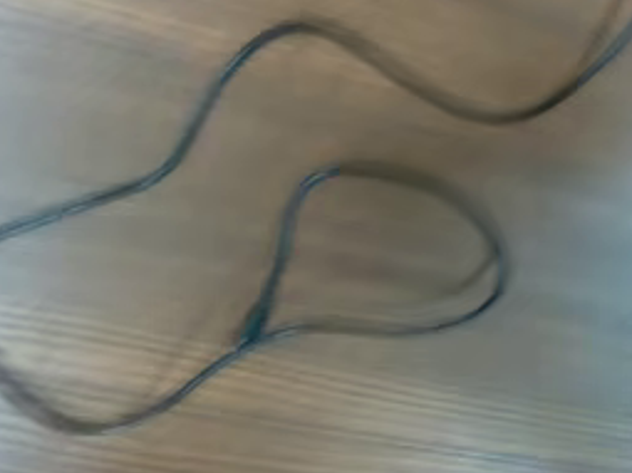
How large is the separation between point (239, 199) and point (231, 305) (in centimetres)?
4.9

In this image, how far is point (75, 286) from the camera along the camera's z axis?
0.348 m

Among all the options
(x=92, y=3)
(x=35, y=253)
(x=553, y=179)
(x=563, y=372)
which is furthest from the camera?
(x=563, y=372)

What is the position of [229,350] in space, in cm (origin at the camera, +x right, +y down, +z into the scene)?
(-3.9, 5.2, 36.8)

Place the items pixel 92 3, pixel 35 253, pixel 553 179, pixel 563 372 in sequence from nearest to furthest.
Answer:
pixel 92 3 → pixel 35 253 → pixel 553 179 → pixel 563 372

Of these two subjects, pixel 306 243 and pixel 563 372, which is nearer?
pixel 306 243

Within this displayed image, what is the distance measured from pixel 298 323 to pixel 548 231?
12.5 centimetres

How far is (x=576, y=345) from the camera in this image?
395 millimetres

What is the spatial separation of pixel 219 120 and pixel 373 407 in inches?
6.14

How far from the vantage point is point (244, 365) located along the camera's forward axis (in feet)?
1.219

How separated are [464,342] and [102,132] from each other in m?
0.190

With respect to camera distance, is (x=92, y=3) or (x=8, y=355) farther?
(x=8, y=355)

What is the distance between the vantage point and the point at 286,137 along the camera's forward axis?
1.120 ft

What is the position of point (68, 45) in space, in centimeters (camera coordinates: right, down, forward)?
(-9.4, -7.3, 31.9)

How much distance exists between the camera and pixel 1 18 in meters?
0.312

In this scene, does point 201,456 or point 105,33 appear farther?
point 201,456

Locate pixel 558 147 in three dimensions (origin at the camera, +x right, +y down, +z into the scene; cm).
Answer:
(11.1, -4.1, 36.1)

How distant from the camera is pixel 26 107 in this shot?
32.3 cm

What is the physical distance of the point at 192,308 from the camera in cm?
35.9

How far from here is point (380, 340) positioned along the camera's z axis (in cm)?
37.7

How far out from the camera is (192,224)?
0.347m

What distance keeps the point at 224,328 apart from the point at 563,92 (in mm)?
184

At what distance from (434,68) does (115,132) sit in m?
0.134
